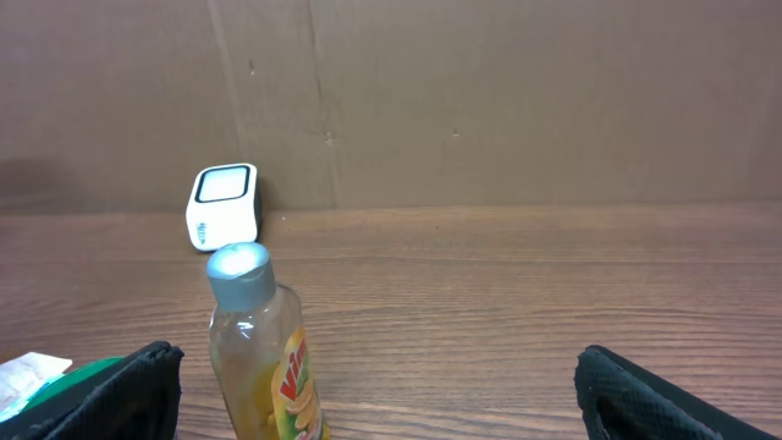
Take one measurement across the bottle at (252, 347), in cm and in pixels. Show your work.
Physical size ≈ 4.8 cm
Edges: (212, 357), (303, 336)
Size in the image = √((303 − 212)² + (357 − 336)²) = 93 px
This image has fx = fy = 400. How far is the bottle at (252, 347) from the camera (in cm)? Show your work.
Depth = focal length × physical size ÷ size in the image = 400 × 4.8 ÷ 93 = 20.6 cm
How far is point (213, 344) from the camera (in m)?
0.205
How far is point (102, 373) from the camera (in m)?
0.073
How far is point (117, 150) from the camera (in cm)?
67.0
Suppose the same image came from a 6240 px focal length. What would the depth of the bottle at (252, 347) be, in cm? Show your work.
Depth = focal length × physical size ÷ size in the image = 6240 × 4.8 ÷ 93 = 322.1 cm
